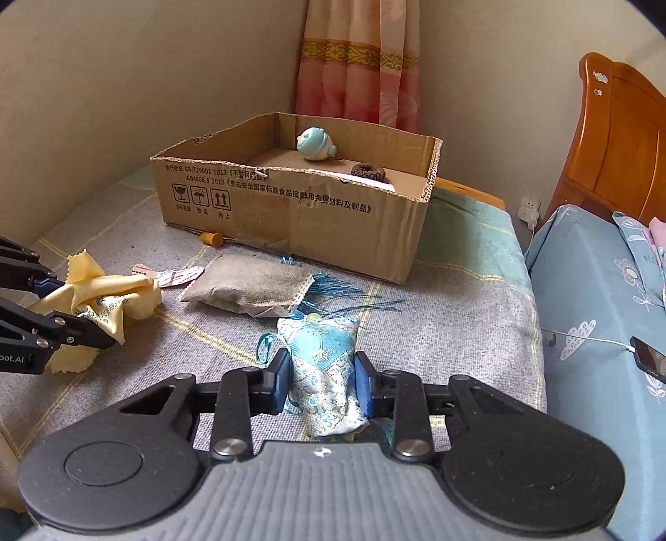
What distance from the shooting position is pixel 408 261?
8.79 inches

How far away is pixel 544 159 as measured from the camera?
90.4 centimetres

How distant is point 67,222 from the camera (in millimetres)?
303

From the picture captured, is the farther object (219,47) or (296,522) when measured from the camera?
(219,47)

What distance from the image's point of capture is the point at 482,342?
0.206 meters

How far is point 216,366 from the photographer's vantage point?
18.3cm

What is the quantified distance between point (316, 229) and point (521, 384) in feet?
0.629

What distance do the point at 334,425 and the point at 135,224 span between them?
1.012 feet

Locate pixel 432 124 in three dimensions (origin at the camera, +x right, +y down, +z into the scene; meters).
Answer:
(0.419, -0.619, 1.025)

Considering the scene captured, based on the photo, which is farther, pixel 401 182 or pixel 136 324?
pixel 401 182

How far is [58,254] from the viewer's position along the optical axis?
0.255 metres

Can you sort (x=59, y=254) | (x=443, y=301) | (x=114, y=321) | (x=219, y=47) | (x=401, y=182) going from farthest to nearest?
(x=219, y=47)
(x=401, y=182)
(x=59, y=254)
(x=443, y=301)
(x=114, y=321)

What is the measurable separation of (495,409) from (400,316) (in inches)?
6.07

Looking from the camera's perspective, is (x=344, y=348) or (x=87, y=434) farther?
(x=344, y=348)

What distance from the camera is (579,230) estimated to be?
659 millimetres

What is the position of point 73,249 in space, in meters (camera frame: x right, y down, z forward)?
(-0.281, -0.041, 0.262)

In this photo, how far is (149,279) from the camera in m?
0.188

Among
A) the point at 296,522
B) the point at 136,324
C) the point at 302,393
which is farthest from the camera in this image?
the point at 136,324

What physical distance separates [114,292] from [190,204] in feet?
0.403

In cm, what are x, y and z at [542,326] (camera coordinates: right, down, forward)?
(62.8, 11.6, 72.3)

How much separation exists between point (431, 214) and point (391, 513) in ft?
1.135

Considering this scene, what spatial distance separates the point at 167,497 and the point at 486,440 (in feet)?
0.202

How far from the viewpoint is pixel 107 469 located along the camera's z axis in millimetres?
39
